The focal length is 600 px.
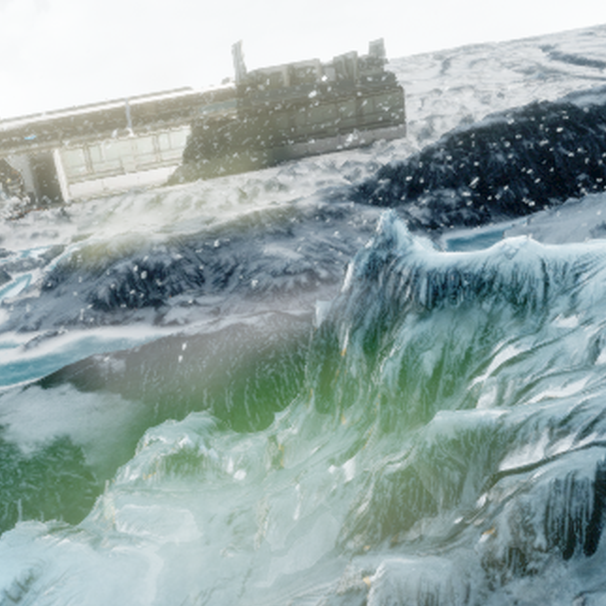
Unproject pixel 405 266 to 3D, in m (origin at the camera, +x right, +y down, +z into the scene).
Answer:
(0.76, -0.30, 4.99)

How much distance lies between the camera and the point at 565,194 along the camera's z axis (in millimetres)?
19677

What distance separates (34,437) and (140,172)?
24.0 m

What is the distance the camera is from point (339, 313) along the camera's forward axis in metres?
5.35

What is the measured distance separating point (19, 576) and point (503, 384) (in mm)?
4528

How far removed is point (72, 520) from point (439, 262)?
5.29m

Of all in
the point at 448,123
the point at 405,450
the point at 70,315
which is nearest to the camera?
the point at 405,450

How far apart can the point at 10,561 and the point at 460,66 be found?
177 ft

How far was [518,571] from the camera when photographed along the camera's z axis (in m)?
2.97

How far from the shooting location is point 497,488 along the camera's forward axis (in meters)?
3.26

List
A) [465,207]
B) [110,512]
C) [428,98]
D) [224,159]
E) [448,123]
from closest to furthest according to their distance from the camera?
[110,512]
[465,207]
[224,159]
[448,123]
[428,98]

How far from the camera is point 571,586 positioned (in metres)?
2.79

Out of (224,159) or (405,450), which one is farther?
(224,159)

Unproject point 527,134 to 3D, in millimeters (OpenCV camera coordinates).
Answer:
(7170, -5628, 21333)

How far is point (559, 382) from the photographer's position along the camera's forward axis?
365 centimetres

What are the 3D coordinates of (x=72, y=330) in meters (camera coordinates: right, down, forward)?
(-5.59, 0.66, 13.87)

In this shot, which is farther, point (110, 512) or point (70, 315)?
point (70, 315)

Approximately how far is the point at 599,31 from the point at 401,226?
65.4 metres

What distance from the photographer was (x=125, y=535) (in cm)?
583

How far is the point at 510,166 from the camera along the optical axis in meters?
20.2

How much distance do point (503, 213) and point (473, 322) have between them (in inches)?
609

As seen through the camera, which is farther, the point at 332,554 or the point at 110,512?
the point at 110,512

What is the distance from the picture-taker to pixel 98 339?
13.5 metres
